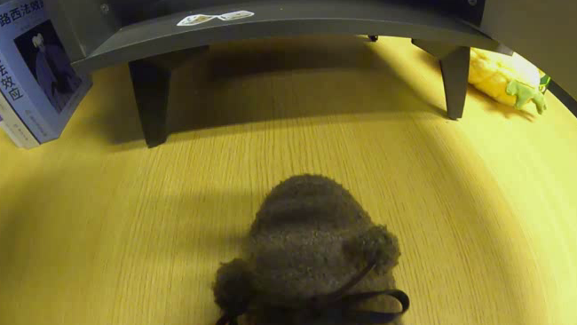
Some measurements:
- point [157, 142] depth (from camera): 270 mm
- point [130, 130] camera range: 294 mm
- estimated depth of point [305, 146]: 267 mm
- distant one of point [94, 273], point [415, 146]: Point [415, 146]
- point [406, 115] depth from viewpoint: 307 mm
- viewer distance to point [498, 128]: 307 mm
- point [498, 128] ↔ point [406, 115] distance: 142 mm
